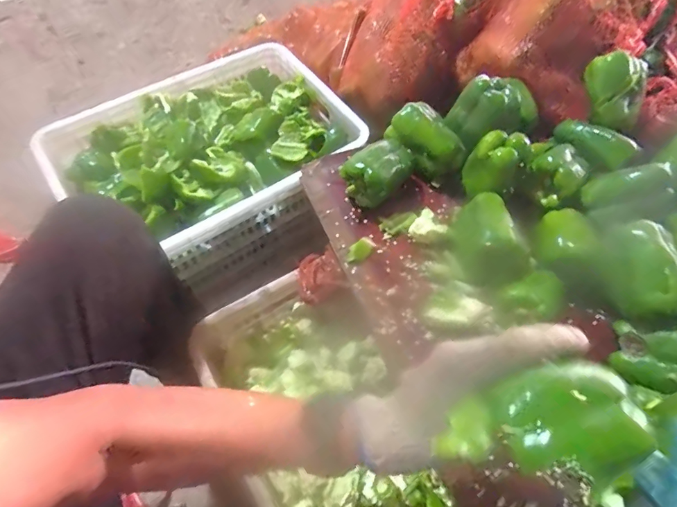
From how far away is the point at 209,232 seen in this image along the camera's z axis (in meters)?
0.671

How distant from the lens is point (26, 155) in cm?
106.4

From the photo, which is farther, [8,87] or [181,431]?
[8,87]

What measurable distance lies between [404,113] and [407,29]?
0.244 meters

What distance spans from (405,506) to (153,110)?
2.579ft

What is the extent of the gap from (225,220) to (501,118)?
1.448 ft

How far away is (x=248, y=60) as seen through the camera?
91.6 centimetres

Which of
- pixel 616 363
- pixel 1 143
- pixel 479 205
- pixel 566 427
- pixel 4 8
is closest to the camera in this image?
pixel 566 427

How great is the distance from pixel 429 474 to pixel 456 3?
74.6cm

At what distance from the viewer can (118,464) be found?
28.9 cm

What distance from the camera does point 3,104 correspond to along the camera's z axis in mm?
1171

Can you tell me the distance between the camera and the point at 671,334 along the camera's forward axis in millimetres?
429

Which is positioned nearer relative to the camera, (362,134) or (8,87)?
(362,134)

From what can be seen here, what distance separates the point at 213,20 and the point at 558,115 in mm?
1321

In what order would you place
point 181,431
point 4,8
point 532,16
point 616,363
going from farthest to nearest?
1. point 4,8
2. point 532,16
3. point 616,363
4. point 181,431

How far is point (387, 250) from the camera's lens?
1.844 feet

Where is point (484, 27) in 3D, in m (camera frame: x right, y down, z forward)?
(0.249, -0.386, 0.709)

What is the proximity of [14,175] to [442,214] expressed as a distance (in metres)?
1.089

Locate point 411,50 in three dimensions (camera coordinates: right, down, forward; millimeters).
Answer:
(128, -356, 727)

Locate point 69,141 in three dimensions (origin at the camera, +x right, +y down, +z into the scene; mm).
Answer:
(-508, -211, 785)

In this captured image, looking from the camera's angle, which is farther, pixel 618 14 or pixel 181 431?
pixel 618 14

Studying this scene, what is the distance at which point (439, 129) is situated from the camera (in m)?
0.588

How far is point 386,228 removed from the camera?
1.881 feet
